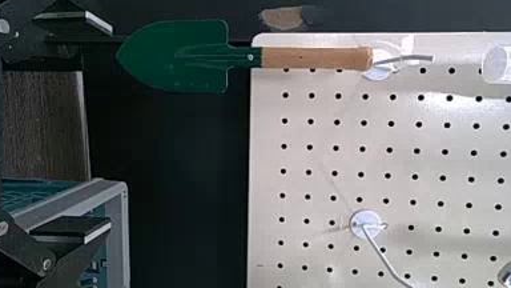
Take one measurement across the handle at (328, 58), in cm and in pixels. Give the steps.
Physical span ~ 9.3 cm
Opposite edges: (262, 58), (371, 58)
Span in pixels = 371 - 262 = 109 px
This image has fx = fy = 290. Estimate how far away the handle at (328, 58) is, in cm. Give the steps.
Distance from the camera = focal length * physical span / span in pixels = 290 * 9.3 / 109 = 24.7 cm
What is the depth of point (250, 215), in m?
0.337
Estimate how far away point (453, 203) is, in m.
0.318
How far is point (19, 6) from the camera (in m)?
0.087
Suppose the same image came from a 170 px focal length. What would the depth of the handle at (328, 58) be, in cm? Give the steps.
Distance from the camera = focal length * physical span / span in pixels = 170 * 9.3 / 109 = 14.5 cm
